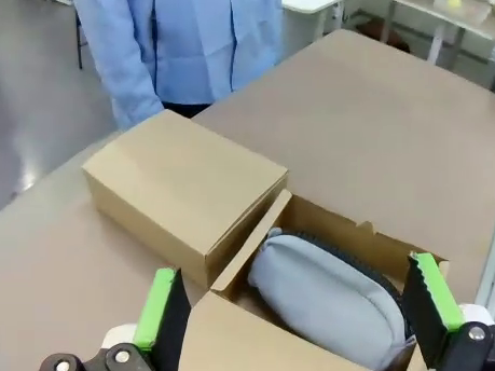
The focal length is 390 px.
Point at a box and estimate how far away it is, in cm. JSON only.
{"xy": [188, 192], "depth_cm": 50.0}
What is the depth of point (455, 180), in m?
0.699
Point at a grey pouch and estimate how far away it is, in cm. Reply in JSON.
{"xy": [339, 303], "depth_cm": 41.7}
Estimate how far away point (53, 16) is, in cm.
297.3
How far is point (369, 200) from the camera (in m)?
0.644
